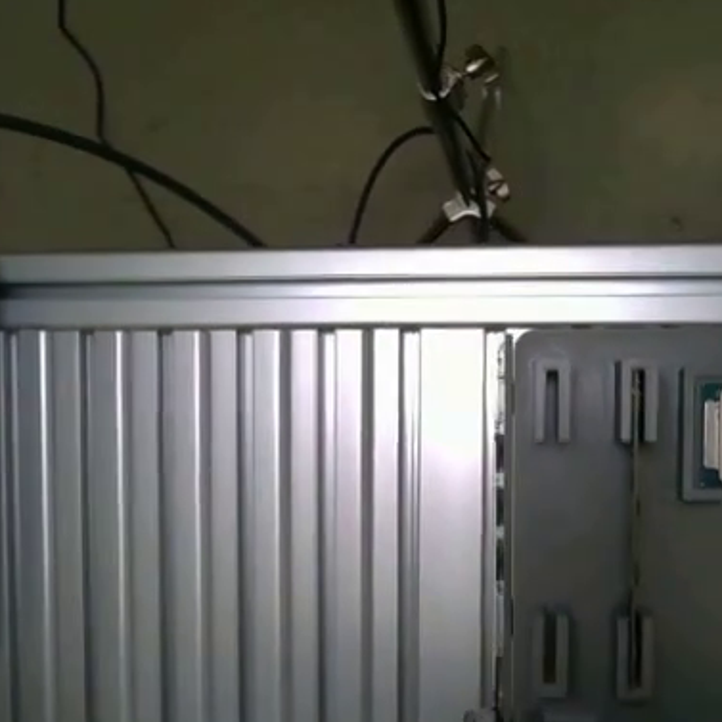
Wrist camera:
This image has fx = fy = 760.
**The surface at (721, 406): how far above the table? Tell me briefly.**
Measured up from the table, the surface at (721, 406) is at 21 millimetres.

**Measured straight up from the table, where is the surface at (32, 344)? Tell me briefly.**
The surface at (32, 344) is 0 millimetres above the table.

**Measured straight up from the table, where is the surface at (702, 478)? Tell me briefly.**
Measured up from the table, the surface at (702, 478) is at 18 millimetres.

